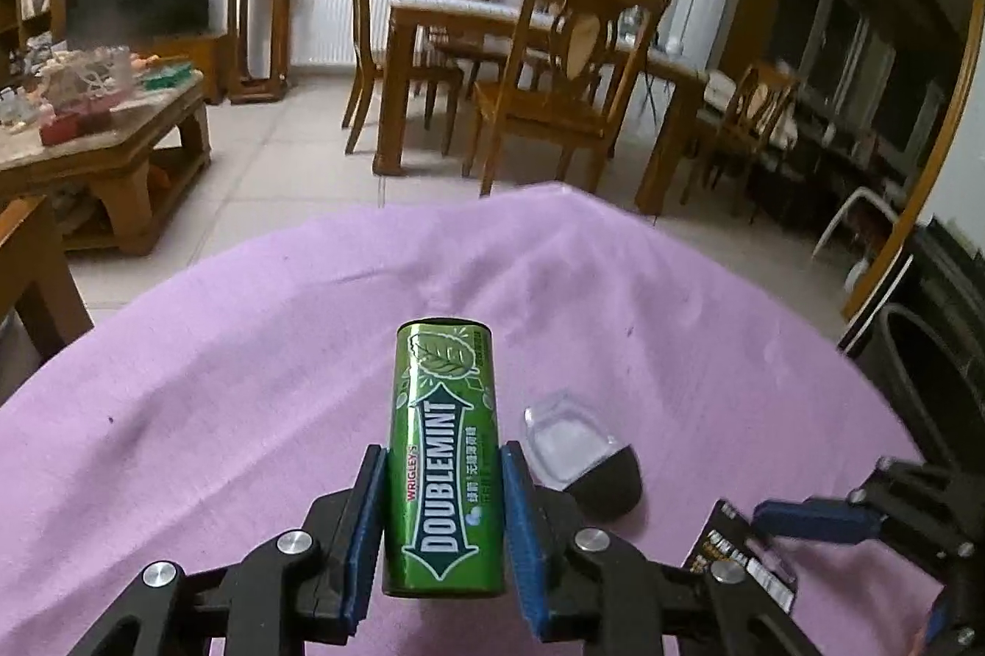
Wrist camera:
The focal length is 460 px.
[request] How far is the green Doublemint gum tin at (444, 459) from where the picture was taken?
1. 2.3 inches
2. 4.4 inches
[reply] 2
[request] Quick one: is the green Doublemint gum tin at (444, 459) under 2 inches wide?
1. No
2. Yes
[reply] 2
